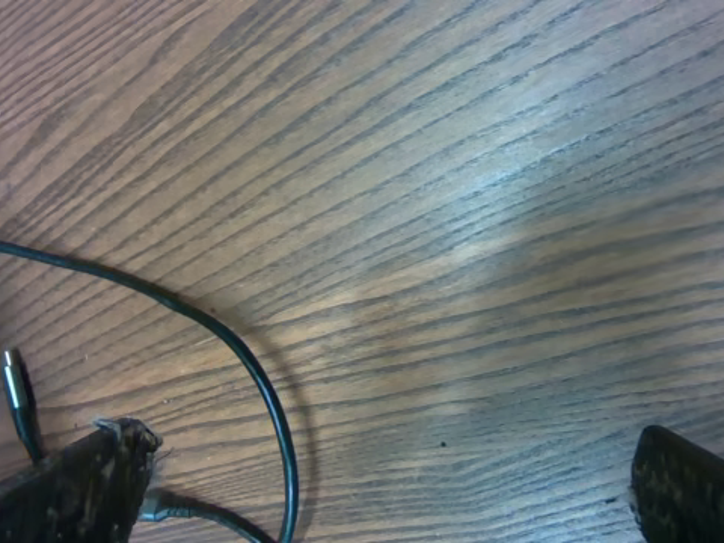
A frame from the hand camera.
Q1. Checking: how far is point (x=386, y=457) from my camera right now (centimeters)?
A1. Around 18.7 cm

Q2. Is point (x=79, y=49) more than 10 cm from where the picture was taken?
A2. Yes

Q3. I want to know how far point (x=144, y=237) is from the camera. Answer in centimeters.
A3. Around 21.7 cm

